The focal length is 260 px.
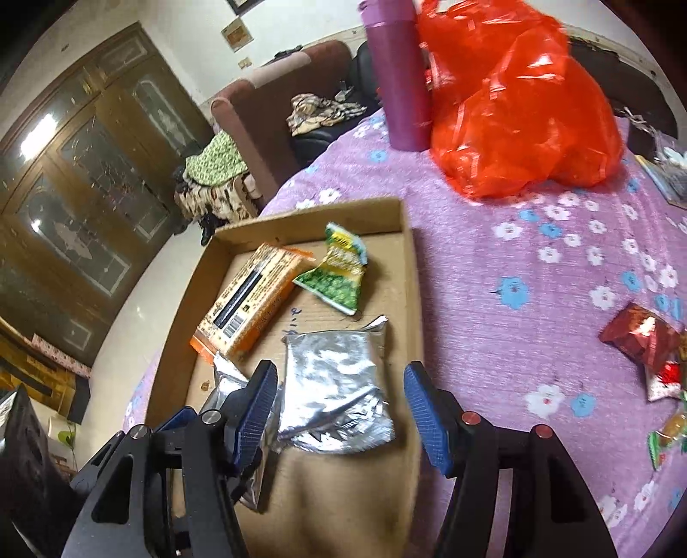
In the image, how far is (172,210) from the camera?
2.457 metres

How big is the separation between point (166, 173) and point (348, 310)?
313.9 cm

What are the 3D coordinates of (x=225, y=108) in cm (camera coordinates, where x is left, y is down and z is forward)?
(50.9, -84.2, 87.9)

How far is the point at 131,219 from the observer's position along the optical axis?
2071 mm

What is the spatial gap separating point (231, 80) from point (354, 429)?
2.953 meters

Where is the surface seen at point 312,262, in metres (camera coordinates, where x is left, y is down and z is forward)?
(0.023, -0.029, 0.222)

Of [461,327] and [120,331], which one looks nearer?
[461,327]

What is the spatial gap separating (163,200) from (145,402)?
297.6 cm

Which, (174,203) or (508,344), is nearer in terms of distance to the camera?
(508,344)

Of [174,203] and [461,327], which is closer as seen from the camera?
[461,327]

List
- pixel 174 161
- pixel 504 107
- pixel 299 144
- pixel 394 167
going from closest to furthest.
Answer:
pixel 504 107 < pixel 394 167 < pixel 299 144 < pixel 174 161

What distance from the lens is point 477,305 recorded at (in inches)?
6.80

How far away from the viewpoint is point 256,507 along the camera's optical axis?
0.135 metres

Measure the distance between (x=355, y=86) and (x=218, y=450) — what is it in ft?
5.675

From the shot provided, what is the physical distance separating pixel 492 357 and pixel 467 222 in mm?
124

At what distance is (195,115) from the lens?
2201mm

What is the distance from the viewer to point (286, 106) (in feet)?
3.468

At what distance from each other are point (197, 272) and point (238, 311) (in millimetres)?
82

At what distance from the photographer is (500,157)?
0.184 meters

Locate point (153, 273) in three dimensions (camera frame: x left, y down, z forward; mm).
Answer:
(1888, -231, 2203)

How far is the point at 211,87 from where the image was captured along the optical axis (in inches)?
74.99

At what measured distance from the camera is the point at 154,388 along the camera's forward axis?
0.180 meters

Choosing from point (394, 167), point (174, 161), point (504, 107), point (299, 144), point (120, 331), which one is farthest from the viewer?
point (174, 161)
